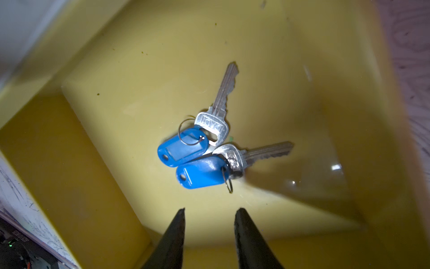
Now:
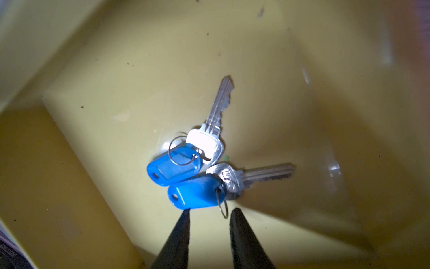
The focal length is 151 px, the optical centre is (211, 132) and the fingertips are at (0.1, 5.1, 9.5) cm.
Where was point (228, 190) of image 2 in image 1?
[232, 169]
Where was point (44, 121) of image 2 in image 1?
[62, 108]
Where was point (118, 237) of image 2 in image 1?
[128, 217]
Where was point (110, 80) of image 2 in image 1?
[125, 68]
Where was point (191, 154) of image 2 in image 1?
[198, 135]
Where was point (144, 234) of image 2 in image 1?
[152, 214]
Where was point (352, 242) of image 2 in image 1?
[344, 214]
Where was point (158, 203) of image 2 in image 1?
[166, 183]
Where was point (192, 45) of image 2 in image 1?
[201, 35]
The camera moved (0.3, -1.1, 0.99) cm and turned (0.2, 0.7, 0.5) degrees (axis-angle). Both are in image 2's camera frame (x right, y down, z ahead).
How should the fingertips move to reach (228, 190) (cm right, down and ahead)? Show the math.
Match in image 1: (232, 169)
Lens distortion: small, but non-square pixels can throw off triangulation
Depth by eye ≈ 10.2 cm
Right of the camera ≈ 1.1 cm
Down from the camera ≈ 3.7 cm
Offset = (right, down, depth) - fingertips = (1.1, 3.7, 10.2) - (0.1, 5.1, 9.5) = (1.0, -1.4, 0.7) cm
Would the fingertips close on that exact spot? maybe
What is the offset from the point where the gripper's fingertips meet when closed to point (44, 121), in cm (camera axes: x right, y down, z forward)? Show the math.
Match in image 1: (62, 108)
Lens distortion: small
Without the rotation = (62, 108) rotated by (-0.2, -0.7, -0.5) degrees = (58, 110)
Disparity in x = 58 - 44 = 14 px
Pixels from centre = 58 - 211 = -153 px
Depth = (focal length * move right - pixels from centre * move ahead) / disparity = (151 * 0.3 - (-153) * 0.99) / 14 = (45.3 - (-151.47)) / 14 = 196.77 / 14 = 14.1 cm
Right of the camera = (x - centre x) * depth / focal length = (44 - 211) * 14.1 / 151 = -15.6 cm
Down from the camera = (y - centre y) * depth / focal length = (121 - 132) * 14.1 / 151 = -1.0 cm
Offset = (right, down, depth) - fingertips = (-15.6, -1.0, 14.1) - (0.1, 5.1, 9.5) = (-15.7, -6.1, 4.6) cm
Would the fingertips close on that exact spot? no
